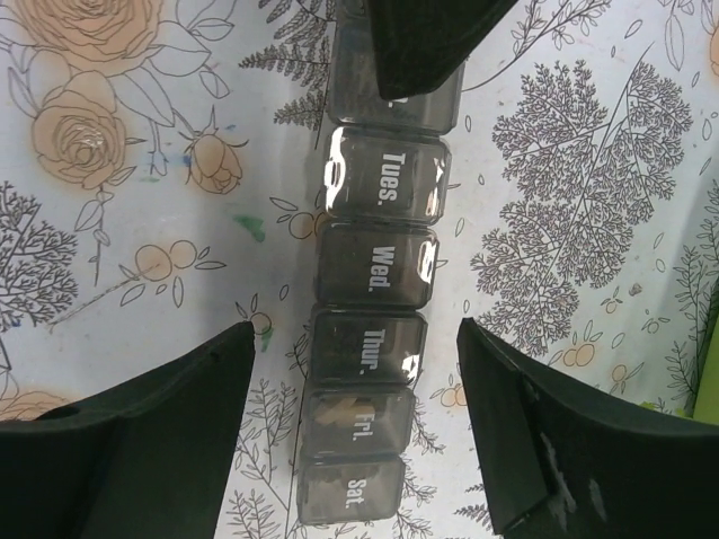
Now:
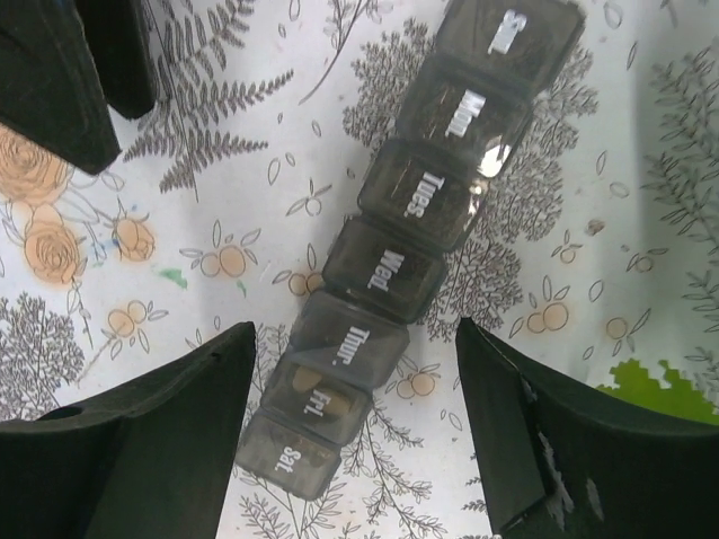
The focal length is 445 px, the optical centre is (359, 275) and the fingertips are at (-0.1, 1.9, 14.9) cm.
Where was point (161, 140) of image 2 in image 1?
[299, 61]
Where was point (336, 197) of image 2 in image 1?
[460, 198]
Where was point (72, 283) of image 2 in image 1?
[98, 193]
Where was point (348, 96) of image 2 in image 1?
[507, 105]
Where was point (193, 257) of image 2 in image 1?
[284, 210]
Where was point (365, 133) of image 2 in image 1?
[508, 147]
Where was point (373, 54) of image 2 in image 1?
[543, 76]
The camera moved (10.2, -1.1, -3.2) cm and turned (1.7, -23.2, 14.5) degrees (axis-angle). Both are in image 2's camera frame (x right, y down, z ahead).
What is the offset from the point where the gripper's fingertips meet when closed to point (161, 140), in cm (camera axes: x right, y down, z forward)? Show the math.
Match in image 1: (299, 61)
Lens distortion: small
Without the rotation = (299, 61) rotated by (-1.7, 23.2, -14.5) degrees = (429, 75)
Shift in x = 429 - 161 = 268 px
Pixels from centre = 429 - 359 = 70 px
Depth = (focal length * move right - pixels from centre * move ahead) / shift = (445 * 10.2 - 70 * (-3.2)) / 268 = (4539 - (-224)) / 268 = 4763 / 268 = 17.8 cm
Right of the camera = (x - centre x) * depth / focal length = (161 - 359) * 17.8 / 445 = -7.9 cm
Down from the camera = (y - centre y) * depth / focal length = (140 - 275) * 17.8 / 445 = -5.4 cm
Offset = (right, down, depth) - fingertips = (-7.9, -5.4, 17.8) - (-0.1, 1.9, 14.9) = (-7.8, -7.3, 2.9) cm
Between the fingers? no
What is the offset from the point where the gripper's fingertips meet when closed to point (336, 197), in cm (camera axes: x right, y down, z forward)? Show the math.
Match in image 1: (460, 198)
Lens distortion: small
Without the rotation = (460, 198) rotated by (-1.7, 23.2, -14.5) degrees = (651, 146)
Shift in x = 651 - 336 = 315 px
Pixels from centre = 651 - 359 = 292 px
Depth = (focal length * move right - pixels from centre * move ahead) / shift = (445 * 10.2 - 292 * (-3.2)) / 315 = (4539 - (-934.4)) / 315 = 5473.4 / 315 = 17.4 cm
Right of the camera = (x - centre x) * depth / focal length = (336 - 359) * 17.4 / 445 = -0.9 cm
Down from the camera = (y - centre y) * depth / focal length = (197 - 275) * 17.4 / 445 = -3.0 cm
Offset = (right, down, depth) - fingertips = (-0.9, -3.0, 17.4) - (-0.1, 1.9, 14.9) = (-0.8, -4.9, 2.5) cm
Between the fingers? no
